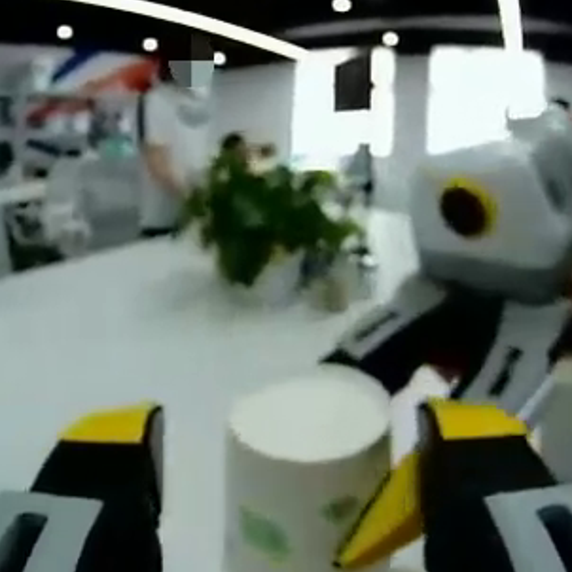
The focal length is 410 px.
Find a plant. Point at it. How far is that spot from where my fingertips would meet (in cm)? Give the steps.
Where the fingertips would meet: at (272, 391), depth ~ 12.4 cm
Plant: at (252, 214), depth ~ 73.5 cm
Forward = object depth - fingertip depth = 73.5 - 12.4 = 61.1 cm
Right of the fingertips ~ -4.7 cm
Down from the fingertips ~ -8.7 cm
Total distance = sqrt(forward**2 + right**2 + down**2) = sqrt(61.1**2 + (-4.7)**2 + (-8.7)**2) = 61.9 cm
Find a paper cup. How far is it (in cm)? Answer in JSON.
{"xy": [307, 440], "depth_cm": 10.3}
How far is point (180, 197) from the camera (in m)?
1.542
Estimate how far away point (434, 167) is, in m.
0.168
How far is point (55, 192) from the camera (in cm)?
241.7
